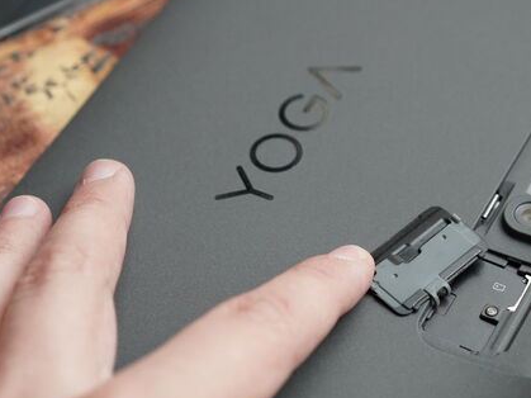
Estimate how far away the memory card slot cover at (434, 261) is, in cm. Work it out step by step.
Opposite edges: (457, 217), (384, 305)
Real size ~ 2.7 cm
Size in the image = sqrt((457 - 384)**2 + (305 - 217)**2) = 114 px
Focal length ~ 1600 px
Distance = focal length * real size / size in the image = 1600 * 2.7 / 114 = 37.9 cm
